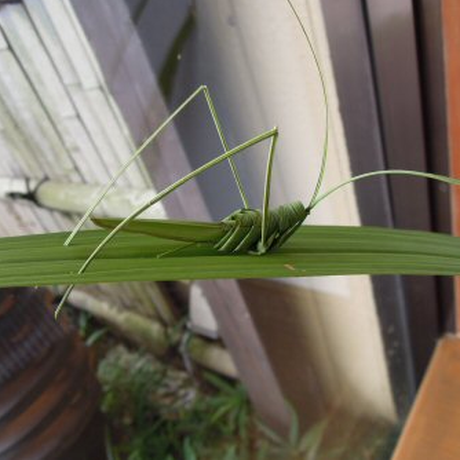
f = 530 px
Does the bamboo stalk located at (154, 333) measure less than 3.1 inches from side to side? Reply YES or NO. YES
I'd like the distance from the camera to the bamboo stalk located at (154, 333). about 79.9 centimeters
